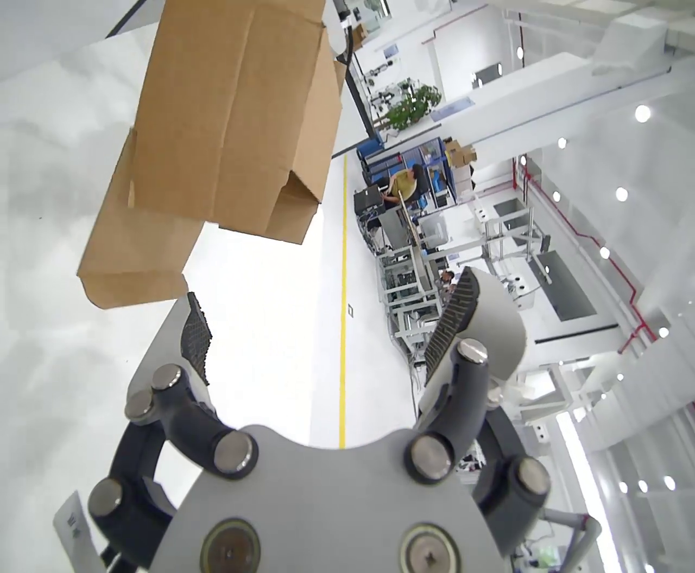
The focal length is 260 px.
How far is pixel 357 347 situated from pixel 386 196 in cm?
252.4

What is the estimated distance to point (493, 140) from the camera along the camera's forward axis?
4.432 metres

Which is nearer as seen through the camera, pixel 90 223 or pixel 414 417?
pixel 90 223

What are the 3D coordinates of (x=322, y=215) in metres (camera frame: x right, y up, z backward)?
(-0.039, 0.221, -0.888)

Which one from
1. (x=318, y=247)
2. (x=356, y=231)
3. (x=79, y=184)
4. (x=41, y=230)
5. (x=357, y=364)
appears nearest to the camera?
(x=41, y=230)

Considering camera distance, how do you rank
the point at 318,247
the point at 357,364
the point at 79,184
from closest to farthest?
the point at 79,184
the point at 318,247
the point at 357,364

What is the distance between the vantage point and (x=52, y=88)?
0.257 m

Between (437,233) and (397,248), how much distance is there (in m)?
0.735

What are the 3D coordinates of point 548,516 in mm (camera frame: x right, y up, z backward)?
(2031, -2186, -2166)

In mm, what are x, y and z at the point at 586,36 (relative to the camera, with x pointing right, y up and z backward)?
(3739, 3585, -3174)

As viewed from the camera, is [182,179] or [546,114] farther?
[546,114]

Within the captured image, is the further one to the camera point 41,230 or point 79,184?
point 79,184

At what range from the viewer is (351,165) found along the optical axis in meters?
4.496

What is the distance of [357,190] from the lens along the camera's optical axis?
433.7cm

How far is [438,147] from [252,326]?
540.2 centimetres

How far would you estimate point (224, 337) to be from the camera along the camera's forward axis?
390 mm

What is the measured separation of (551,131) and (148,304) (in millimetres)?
6116

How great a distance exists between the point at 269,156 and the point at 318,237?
0.667 m

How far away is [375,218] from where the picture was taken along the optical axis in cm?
410.1

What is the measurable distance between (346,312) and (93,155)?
7.659ft

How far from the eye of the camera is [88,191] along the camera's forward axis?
0.274 meters

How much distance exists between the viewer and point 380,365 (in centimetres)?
299.9

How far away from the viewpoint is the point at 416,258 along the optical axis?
4100 millimetres
